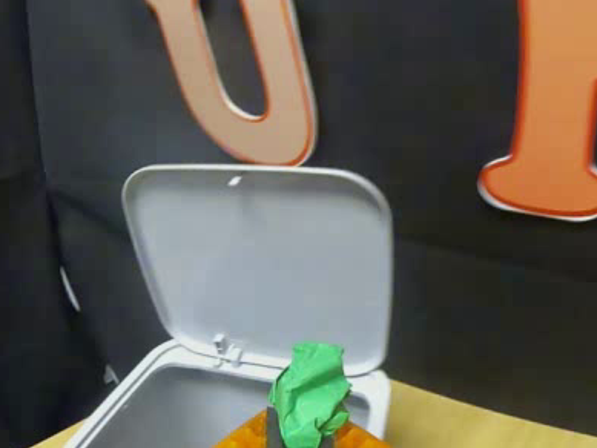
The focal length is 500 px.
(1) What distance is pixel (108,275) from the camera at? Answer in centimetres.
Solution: ~88.3 centimetres.
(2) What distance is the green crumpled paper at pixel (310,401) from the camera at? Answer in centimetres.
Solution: ~13.5 centimetres.
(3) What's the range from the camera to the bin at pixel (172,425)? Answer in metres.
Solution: ~0.412 metres.
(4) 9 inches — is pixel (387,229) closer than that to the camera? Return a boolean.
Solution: False
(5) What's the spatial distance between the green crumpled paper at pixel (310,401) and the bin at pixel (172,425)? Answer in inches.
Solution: ~13.3 inches.
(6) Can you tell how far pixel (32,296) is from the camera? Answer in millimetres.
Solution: ~873 millimetres.
